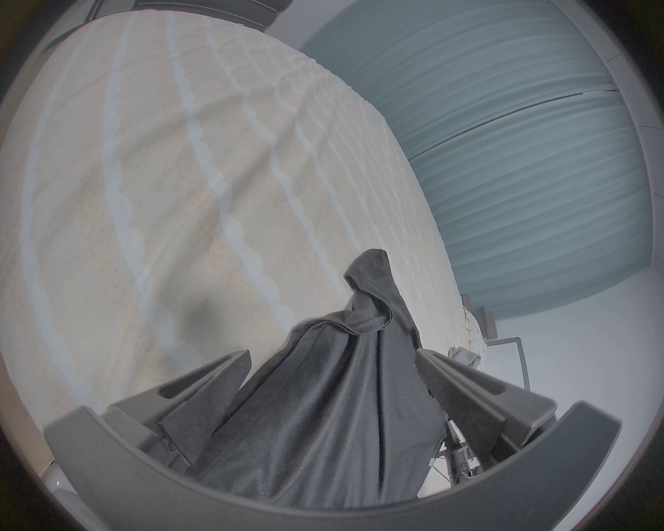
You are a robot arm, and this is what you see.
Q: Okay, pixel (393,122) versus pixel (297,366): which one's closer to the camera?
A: pixel (297,366)
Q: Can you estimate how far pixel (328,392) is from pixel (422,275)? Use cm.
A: 42cm
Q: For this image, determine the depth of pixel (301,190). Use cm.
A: 20cm
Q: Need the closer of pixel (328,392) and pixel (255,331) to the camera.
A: pixel (255,331)
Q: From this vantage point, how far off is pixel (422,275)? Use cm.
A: 47cm
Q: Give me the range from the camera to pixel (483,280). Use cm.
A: 132cm
